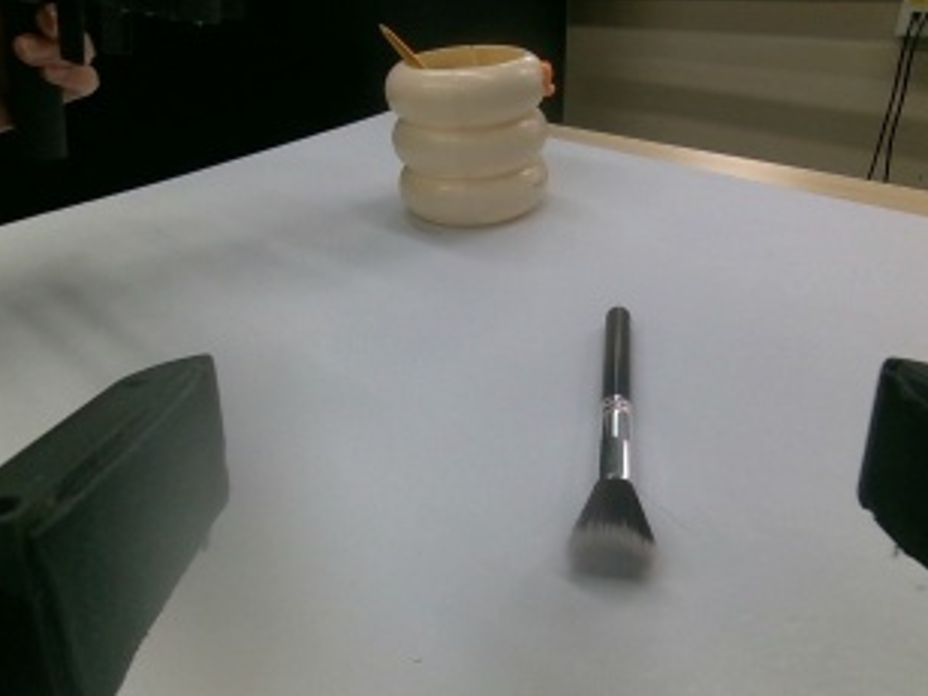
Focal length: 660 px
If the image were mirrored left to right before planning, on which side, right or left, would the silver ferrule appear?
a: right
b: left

b

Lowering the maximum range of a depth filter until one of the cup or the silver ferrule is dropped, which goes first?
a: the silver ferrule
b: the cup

b

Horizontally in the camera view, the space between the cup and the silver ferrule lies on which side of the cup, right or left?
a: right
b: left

a

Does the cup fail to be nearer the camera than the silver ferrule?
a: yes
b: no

a

